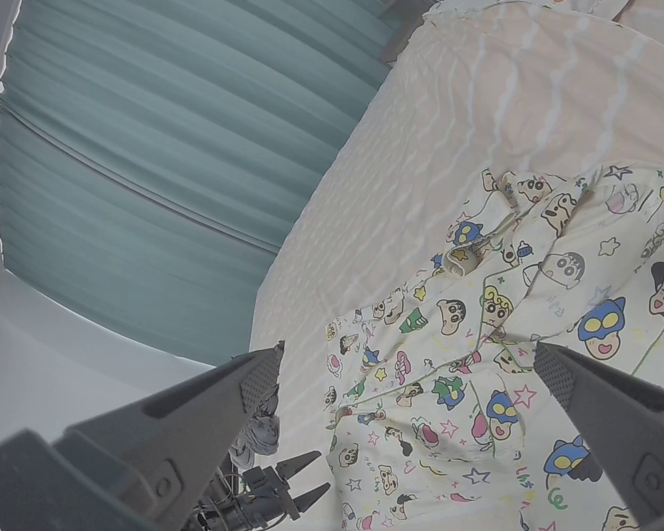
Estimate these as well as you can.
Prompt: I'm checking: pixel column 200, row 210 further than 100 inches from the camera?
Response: Nope

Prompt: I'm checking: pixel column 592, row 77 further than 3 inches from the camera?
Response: Yep

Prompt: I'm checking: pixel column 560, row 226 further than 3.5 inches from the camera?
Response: Yep

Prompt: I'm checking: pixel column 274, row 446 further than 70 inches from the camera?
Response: Nope

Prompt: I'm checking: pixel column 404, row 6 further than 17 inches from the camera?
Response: Yep

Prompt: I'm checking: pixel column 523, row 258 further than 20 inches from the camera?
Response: Nope

